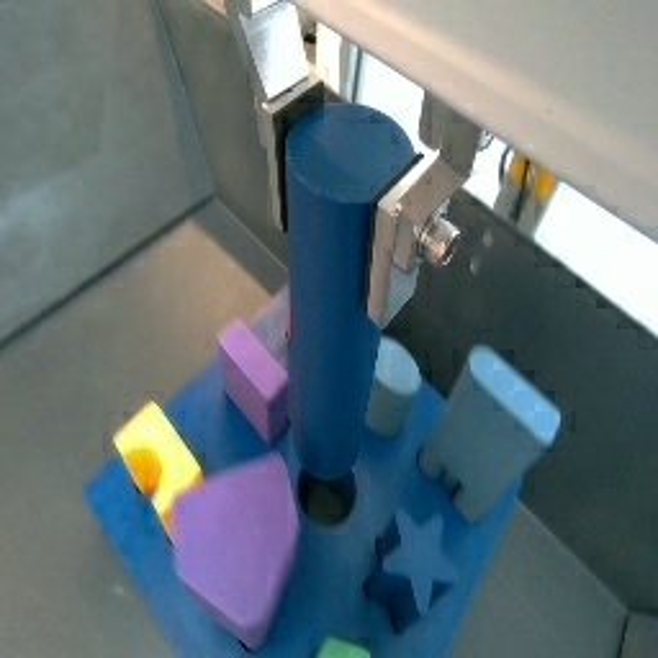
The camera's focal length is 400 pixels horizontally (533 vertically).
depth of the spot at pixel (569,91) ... 2.4 in.
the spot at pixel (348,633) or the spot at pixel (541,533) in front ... The spot at pixel (348,633).
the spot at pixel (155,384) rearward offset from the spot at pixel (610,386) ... 3.6 in.
